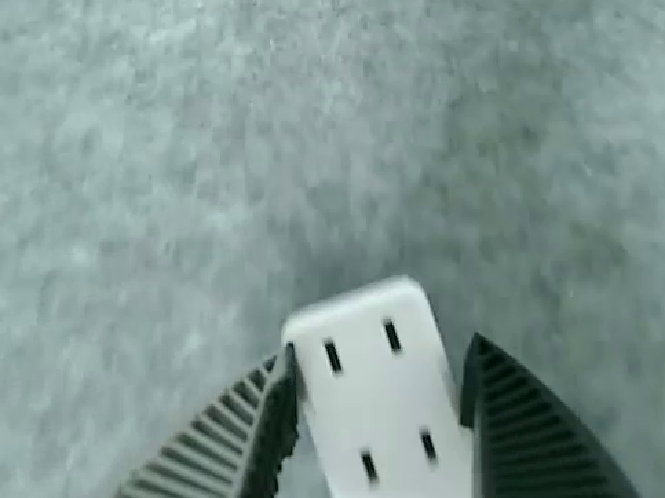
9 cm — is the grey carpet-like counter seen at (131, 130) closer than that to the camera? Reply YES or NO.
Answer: NO
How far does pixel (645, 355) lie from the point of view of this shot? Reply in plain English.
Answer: The depth of pixel (645, 355) is 15.2 cm.
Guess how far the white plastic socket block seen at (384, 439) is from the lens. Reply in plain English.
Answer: The estimated depth of the white plastic socket block seen at (384, 439) from the camera is 12.2 cm.
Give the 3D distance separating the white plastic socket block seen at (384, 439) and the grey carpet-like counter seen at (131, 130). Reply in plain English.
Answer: In the real scene, the white plastic socket block seen at (384, 439) and the grey carpet-like counter seen at (131, 130) are separated by 9.7 cm, point to point.
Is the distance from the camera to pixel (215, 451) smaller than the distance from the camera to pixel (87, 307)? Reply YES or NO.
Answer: YES
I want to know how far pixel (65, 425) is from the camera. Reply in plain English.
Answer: The camera is separated from pixel (65, 425) by 16.1 cm.
